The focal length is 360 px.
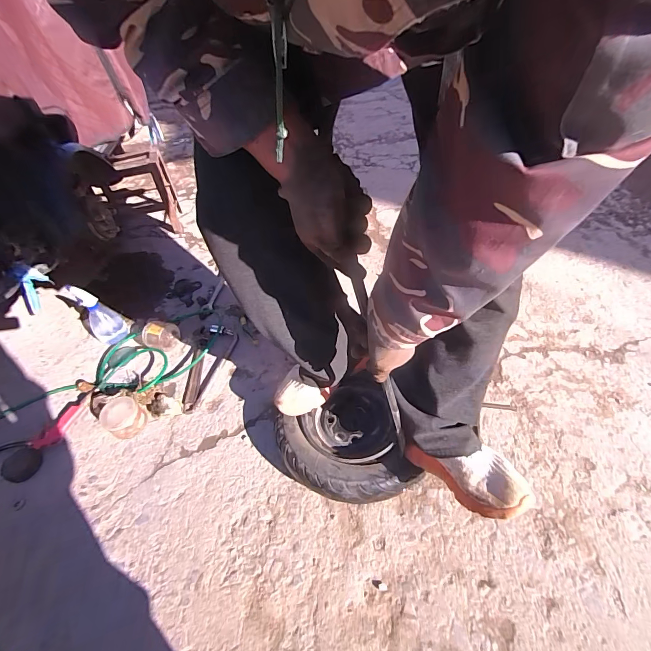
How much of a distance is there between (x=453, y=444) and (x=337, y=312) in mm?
304

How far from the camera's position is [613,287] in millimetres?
1062

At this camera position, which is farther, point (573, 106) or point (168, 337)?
point (168, 337)

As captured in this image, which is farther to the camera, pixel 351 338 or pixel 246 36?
pixel 351 338

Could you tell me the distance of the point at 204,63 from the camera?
0.314 meters

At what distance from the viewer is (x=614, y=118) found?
177 millimetres

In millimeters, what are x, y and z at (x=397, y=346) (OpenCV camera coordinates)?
(91, 26, 457)

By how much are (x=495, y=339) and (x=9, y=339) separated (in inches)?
56.03

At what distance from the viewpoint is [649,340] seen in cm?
91.7

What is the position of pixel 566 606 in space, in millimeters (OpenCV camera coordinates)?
(381, 443, 571)

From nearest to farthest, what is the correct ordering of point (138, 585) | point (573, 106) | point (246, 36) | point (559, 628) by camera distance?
point (573, 106)
point (246, 36)
point (559, 628)
point (138, 585)

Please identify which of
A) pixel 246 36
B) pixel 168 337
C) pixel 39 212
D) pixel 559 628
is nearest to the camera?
pixel 246 36

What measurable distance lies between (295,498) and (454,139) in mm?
696

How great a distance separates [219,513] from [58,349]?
31.34 inches

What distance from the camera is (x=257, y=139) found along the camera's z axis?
13.77 inches

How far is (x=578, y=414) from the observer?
79.2cm

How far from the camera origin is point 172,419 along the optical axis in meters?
0.896

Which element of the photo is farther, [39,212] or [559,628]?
[39,212]

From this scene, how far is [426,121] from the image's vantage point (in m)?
0.383

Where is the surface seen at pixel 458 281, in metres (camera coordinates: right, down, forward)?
(0.117, -0.039, 0.319)

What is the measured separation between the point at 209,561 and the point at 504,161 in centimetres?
77.3

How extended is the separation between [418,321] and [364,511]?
47.8 cm

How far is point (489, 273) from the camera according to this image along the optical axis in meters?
0.292
